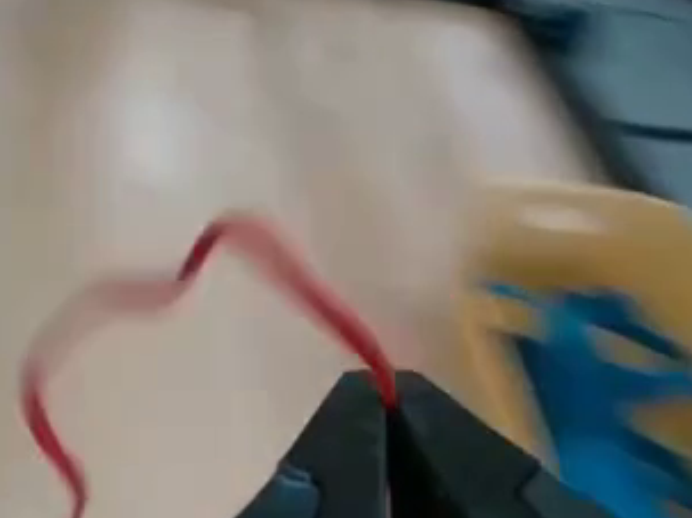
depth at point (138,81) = 46.8 centimetres
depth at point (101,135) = 42.7 centimetres
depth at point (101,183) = 40.3 centimetres
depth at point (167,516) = 29.6 centimetres
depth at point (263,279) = 39.4 centimetres
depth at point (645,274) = 42.2 centimetres
